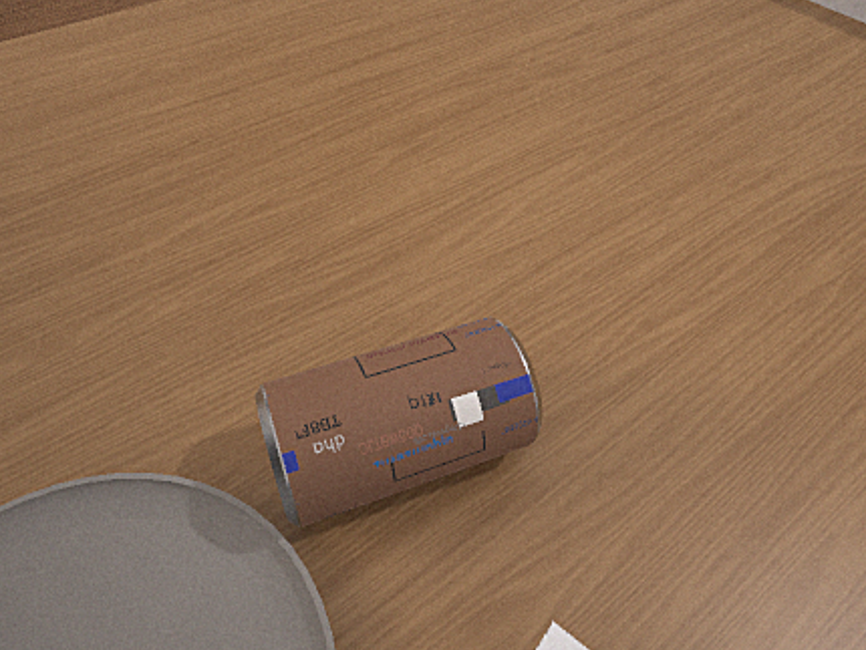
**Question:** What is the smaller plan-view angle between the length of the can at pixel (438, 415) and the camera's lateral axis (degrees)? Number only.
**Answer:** 22

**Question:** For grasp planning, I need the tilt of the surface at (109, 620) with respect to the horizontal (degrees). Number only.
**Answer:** 0

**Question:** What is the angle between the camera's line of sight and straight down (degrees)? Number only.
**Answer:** 39

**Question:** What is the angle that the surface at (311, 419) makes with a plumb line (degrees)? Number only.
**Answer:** 78

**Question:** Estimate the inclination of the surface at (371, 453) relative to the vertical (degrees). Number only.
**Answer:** 40

